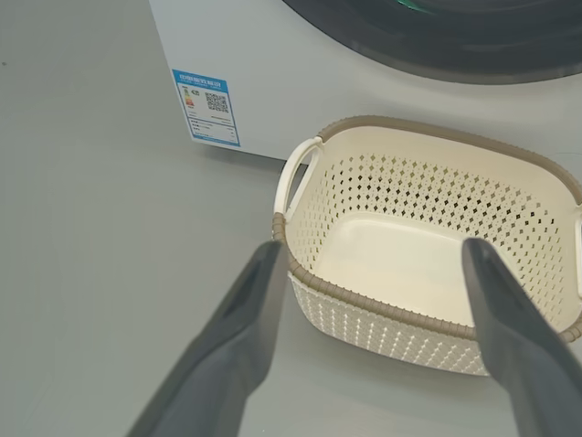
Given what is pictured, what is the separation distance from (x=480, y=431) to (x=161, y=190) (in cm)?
45.5

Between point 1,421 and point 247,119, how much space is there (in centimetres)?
37.4

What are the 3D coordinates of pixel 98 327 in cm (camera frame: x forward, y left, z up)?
(48.3, 18.9, -10.9)

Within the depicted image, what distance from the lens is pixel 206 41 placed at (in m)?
0.475

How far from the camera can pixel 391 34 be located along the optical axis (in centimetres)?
35.7

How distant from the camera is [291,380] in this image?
44.0 cm

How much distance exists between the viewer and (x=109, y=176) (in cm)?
60.7

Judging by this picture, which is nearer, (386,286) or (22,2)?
(386,286)

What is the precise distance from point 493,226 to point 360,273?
0.169 m

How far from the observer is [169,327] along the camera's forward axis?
47.9 centimetres

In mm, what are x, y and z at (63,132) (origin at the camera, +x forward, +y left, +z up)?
(660, 307, 119)

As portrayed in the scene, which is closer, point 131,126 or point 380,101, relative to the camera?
point 380,101

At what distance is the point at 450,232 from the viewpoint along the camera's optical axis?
1.721 ft

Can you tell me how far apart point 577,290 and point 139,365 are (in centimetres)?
40.9

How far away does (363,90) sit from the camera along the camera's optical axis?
0.454m

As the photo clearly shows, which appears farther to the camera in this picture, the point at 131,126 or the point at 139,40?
the point at 139,40

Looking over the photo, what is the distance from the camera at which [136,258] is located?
1.747 feet

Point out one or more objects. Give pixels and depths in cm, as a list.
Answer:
- basket (421,196): 50.9 cm
- blue label (206,107): 55.2 cm
